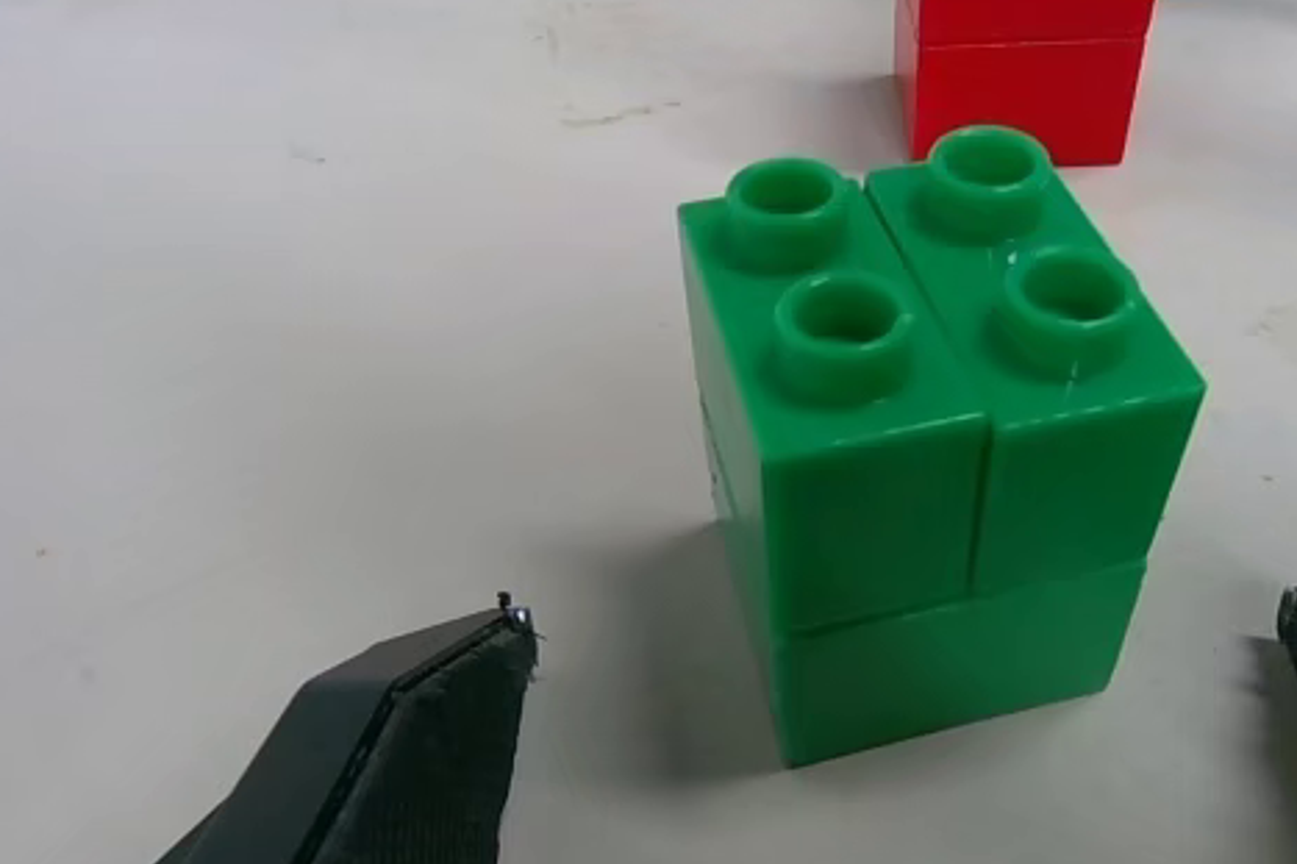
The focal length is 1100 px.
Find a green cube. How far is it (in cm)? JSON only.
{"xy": [942, 440], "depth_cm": 7.3}
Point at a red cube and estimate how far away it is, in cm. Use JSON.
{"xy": [1026, 29], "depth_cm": 13.8}
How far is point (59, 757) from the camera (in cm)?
9.6
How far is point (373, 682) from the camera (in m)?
0.079
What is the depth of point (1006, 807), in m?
0.092
